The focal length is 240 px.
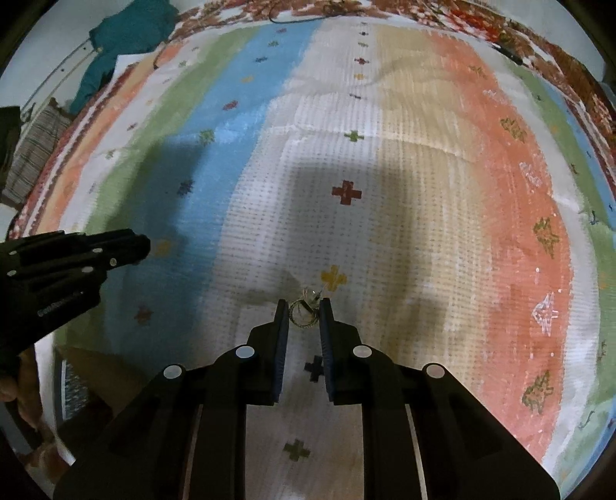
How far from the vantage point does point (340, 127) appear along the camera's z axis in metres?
0.180

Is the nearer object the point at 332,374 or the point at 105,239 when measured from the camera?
the point at 332,374

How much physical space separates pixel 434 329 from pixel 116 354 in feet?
0.826

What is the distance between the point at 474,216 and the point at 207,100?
309mm

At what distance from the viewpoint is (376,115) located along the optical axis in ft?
0.593

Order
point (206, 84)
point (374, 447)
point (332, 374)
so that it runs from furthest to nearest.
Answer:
point (206, 84)
point (332, 374)
point (374, 447)

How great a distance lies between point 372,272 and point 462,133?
0.542 ft

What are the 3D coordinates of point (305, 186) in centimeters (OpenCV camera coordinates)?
(-0.1, -4.7, 16.5)

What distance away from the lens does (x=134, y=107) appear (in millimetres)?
273

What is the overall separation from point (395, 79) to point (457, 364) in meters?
0.280

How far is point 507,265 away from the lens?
12.9cm

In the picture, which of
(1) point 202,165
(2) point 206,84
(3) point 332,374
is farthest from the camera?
(2) point 206,84

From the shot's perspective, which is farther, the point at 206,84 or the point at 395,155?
the point at 206,84

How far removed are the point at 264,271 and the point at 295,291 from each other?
0.082ft

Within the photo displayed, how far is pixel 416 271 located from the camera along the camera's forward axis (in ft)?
0.449

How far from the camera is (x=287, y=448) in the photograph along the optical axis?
0.108 metres

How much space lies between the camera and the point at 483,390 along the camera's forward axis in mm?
105

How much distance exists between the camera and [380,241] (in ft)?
0.477

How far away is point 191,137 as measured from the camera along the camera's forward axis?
0.209 meters

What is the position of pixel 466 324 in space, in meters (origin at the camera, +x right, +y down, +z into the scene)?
(0.102, 0.047, 0.122)

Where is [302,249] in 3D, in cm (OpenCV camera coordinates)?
(-0.3, -0.1, 15.0)

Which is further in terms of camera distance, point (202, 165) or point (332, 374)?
point (202, 165)

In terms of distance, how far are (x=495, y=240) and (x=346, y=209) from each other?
0.118m
